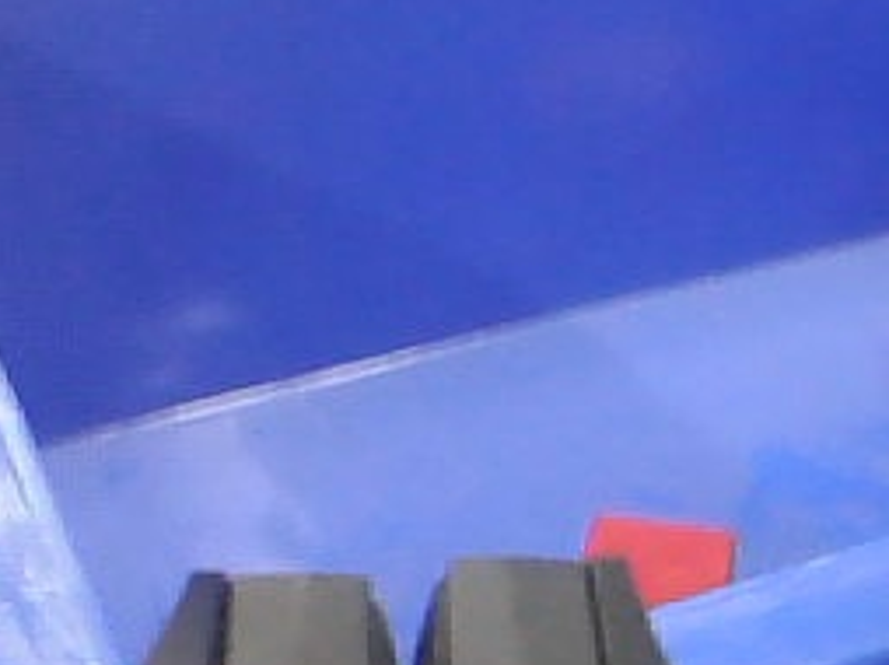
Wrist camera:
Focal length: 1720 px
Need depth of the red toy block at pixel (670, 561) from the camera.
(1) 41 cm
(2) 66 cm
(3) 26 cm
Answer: 1
